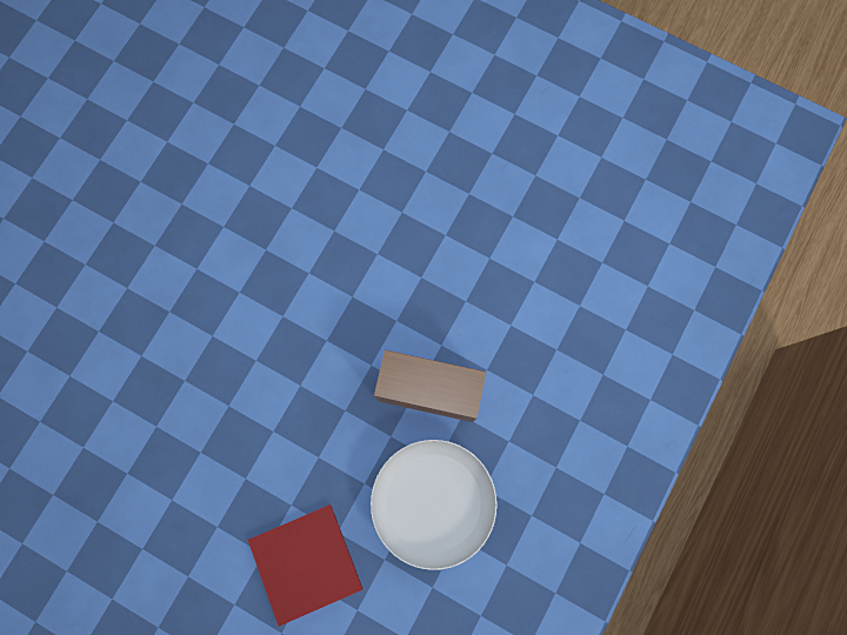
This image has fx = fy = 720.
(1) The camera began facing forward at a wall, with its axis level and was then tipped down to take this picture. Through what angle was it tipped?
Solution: ~78°
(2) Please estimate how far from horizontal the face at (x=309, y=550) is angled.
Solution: ~0°
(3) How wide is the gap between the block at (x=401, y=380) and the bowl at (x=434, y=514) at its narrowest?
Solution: ~2.3 cm
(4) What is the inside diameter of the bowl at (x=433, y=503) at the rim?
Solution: ~10.7 cm
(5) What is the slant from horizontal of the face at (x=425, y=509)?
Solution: ~0°
